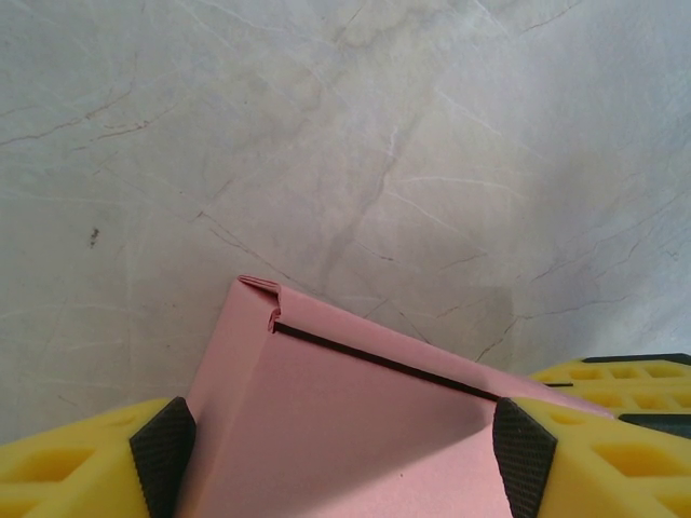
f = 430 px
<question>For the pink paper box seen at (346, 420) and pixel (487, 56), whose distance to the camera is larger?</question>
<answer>pixel (487, 56)</answer>
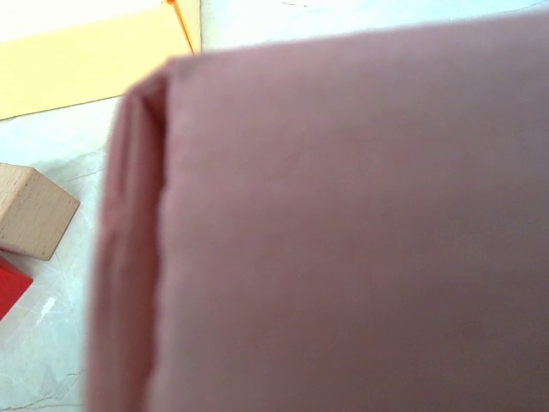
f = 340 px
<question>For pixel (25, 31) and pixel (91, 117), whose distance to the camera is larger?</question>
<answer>pixel (91, 117)</answer>
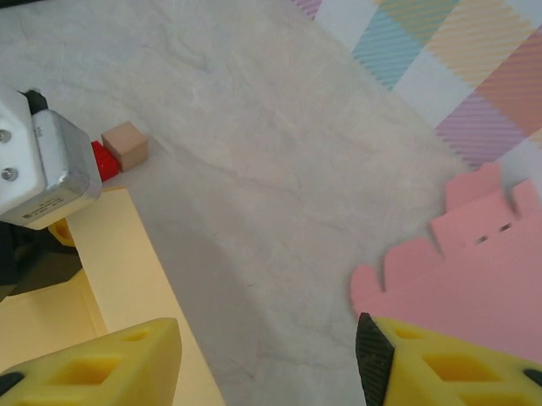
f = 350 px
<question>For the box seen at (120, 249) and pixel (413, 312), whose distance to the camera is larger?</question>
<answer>pixel (413, 312)</answer>
